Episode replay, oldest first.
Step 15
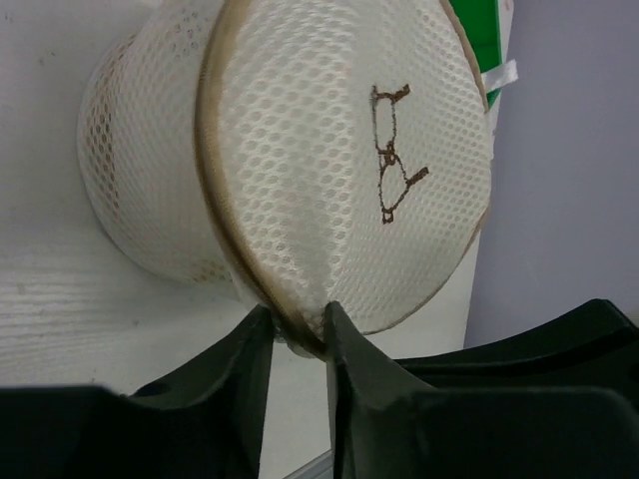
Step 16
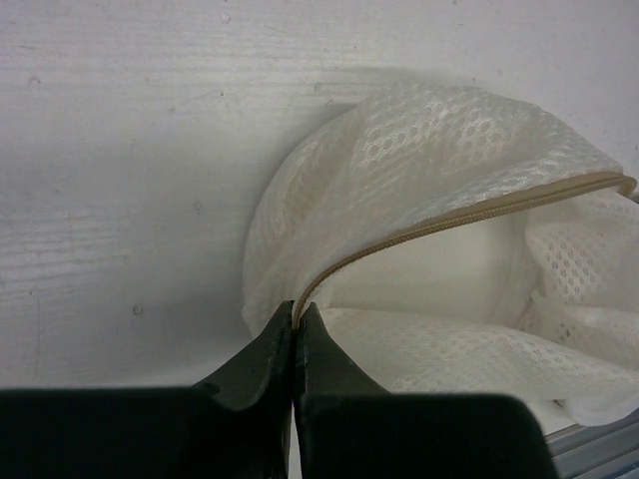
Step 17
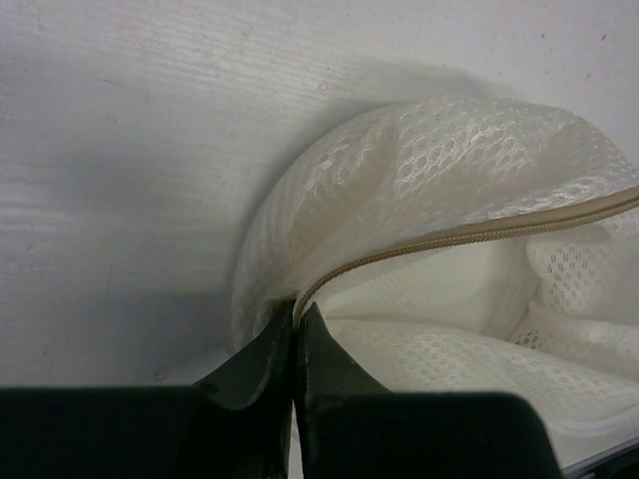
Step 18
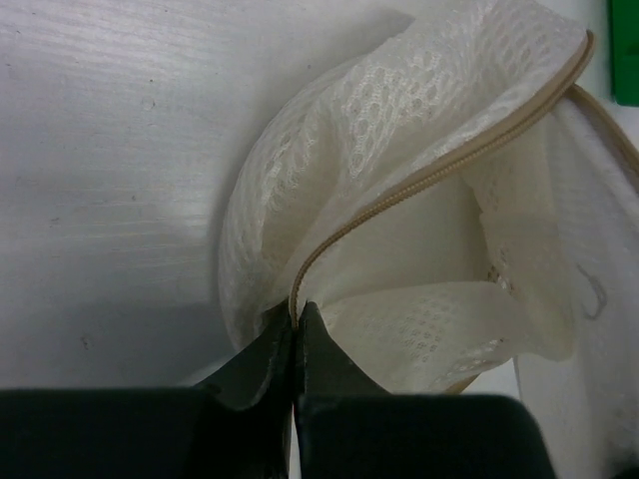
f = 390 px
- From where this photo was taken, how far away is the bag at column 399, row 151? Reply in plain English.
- The bag at column 399, row 151 sits 5.1 inches from the camera.
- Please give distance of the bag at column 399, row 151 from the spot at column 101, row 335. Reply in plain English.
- The actual distance between the bag at column 399, row 151 and the spot at column 101, row 335 is close to 4.3 inches.
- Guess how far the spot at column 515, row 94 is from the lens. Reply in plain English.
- The estimated depth of the spot at column 515, row 94 from the camera is 4.6 inches.
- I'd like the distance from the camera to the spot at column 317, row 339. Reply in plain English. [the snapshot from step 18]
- The camera depth at the spot at column 317, row 339 is 4.1 inches.
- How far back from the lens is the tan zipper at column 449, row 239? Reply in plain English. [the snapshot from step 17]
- The tan zipper at column 449, row 239 is at a depth of 6.0 inches.
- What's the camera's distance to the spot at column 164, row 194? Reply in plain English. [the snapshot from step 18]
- The depth of the spot at column 164, row 194 is 4.5 inches.
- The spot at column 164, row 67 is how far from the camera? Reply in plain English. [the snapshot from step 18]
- The spot at column 164, row 67 has a depth from the camera of 4.1 inches.
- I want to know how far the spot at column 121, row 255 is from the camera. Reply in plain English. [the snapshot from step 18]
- Looking through the camera, the spot at column 121, row 255 is about 4.4 inches away.
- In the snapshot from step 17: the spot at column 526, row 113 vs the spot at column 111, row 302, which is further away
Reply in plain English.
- As for the spot at column 526, row 113 and the spot at column 111, row 302, the farther away is the spot at column 526, row 113.
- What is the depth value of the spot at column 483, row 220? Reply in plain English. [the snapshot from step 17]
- From where the picture was taken, the spot at column 483, row 220 is about 5.9 inches away.
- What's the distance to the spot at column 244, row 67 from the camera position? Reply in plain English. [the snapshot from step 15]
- The z-distance from the camera to the spot at column 244, row 67 is 4.4 inches.
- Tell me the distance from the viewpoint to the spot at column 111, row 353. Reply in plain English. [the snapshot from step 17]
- The spot at column 111, row 353 sits 5.0 inches from the camera.
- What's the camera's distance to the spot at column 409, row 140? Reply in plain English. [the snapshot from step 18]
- By my estimate, the spot at column 409, row 140 is 5.1 inches from the camera.
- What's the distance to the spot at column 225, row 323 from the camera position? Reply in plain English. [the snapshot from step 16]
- The spot at column 225, row 323 has a depth from the camera of 6.6 inches.
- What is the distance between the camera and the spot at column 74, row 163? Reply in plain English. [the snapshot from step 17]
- The camera depth at the spot at column 74, row 163 is 4.2 inches.
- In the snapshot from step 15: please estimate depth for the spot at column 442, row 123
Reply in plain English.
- Looking through the camera, the spot at column 442, row 123 is about 6.5 inches away.
